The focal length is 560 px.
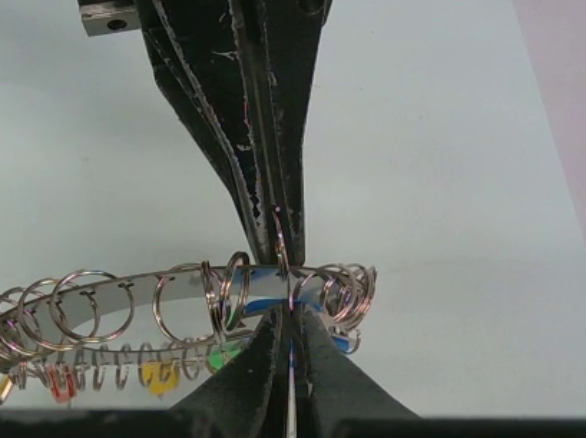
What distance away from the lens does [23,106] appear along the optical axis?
429 mm

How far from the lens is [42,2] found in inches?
18.52

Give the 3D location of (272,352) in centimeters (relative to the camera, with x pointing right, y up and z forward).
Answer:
(-0.4, -2.5, 10.4)

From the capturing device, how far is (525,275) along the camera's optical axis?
62.5 cm

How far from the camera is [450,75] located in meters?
0.699

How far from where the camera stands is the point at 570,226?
698mm

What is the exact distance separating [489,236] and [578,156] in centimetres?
20.1

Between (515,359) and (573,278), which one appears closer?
(515,359)

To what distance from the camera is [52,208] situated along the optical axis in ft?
1.344

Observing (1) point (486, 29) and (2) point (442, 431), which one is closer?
(2) point (442, 431)

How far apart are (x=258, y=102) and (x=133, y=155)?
334 millimetres

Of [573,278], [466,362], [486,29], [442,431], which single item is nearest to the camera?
[442,431]

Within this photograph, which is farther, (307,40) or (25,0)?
(25,0)

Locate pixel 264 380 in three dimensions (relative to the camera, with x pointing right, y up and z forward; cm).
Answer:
(-0.5, -2.6, 9.0)

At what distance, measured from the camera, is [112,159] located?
44.6 cm

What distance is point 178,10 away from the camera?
130 millimetres

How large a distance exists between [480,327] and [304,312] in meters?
0.482

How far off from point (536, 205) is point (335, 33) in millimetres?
317

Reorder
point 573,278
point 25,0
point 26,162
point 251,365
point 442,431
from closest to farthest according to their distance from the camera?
point 442,431 → point 251,365 → point 26,162 → point 25,0 → point 573,278

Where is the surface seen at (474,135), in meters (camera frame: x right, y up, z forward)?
(0.218, 0.100, 0.676)

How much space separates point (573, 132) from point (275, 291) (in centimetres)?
68.5

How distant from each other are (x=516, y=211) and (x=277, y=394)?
63.4 centimetres

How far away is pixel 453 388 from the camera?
521 mm
